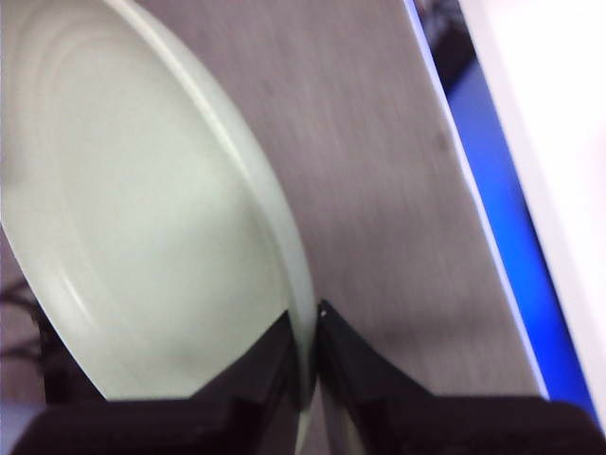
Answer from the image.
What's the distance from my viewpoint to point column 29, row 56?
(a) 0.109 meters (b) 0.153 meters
(b) 0.153 meters
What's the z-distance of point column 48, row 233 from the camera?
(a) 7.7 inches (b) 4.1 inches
(a) 7.7 inches
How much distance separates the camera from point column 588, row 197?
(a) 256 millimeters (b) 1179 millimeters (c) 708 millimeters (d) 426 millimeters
(a) 256 millimeters
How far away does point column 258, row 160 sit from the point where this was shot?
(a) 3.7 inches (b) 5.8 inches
(a) 3.7 inches
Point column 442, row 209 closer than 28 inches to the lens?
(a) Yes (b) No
(a) Yes
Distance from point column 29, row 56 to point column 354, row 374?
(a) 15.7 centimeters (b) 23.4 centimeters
(a) 15.7 centimeters
